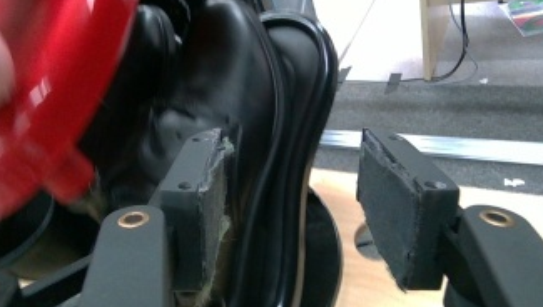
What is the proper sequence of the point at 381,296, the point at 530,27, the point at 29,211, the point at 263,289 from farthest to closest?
the point at 530,27 > the point at 381,296 > the point at 29,211 > the point at 263,289

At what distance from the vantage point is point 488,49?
60.82 inches

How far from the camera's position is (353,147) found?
54.75 inches

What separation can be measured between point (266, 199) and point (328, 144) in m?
1.193

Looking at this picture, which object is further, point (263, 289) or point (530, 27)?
point (530, 27)

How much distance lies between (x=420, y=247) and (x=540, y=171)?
1272mm

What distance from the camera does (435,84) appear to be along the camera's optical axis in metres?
1.498

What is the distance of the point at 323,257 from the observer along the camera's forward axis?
1.284 ft

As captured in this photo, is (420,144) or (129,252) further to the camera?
(420,144)

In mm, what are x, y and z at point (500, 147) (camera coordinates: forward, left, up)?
(1188, -742, 20)

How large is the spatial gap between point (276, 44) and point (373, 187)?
238 mm

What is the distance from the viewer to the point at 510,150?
1167 mm

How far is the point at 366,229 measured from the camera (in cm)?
41.2

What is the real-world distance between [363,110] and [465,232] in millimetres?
1512

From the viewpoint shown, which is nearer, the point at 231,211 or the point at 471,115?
the point at 231,211

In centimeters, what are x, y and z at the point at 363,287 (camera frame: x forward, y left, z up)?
(36.7, -9.1, -13.3)

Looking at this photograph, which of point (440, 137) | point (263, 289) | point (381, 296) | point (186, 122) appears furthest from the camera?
point (440, 137)

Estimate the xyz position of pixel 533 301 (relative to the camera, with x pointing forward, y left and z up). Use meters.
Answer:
(0.052, -0.036, -0.020)

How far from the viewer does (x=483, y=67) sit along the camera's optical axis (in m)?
1.473

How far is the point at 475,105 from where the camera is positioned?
4.418ft

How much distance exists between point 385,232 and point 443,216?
0.061 ft

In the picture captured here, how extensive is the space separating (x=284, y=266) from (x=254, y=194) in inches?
2.21

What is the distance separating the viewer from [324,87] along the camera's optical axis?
0.295 metres
